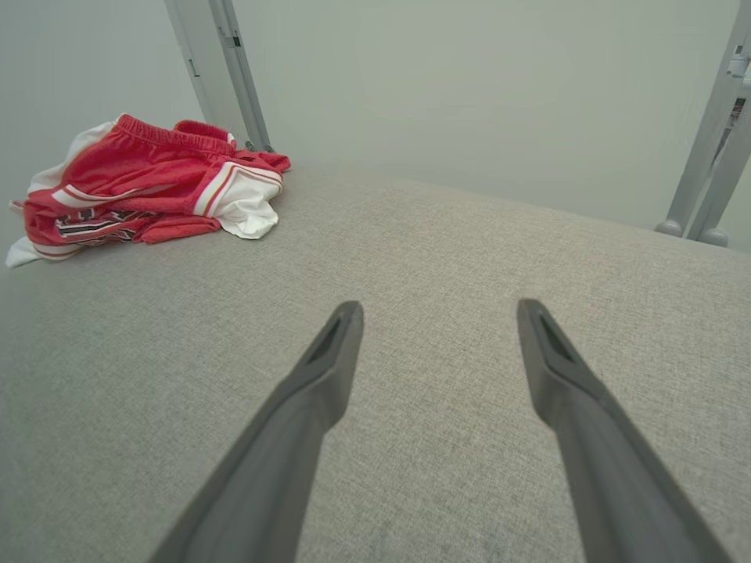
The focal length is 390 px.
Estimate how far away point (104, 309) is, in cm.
31.2
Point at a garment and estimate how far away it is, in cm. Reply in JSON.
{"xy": [152, 184], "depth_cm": 37.8}
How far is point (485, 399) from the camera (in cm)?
22.2
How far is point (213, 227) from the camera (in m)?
0.390
